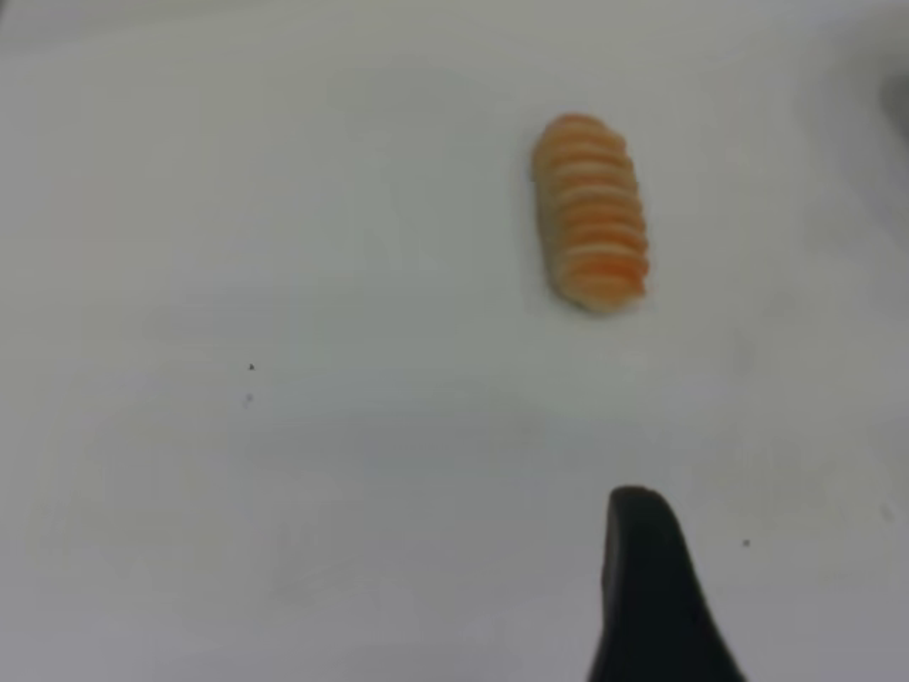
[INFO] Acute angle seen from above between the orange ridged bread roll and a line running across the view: 86°
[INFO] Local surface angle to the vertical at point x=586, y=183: 85°
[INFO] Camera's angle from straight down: 29°
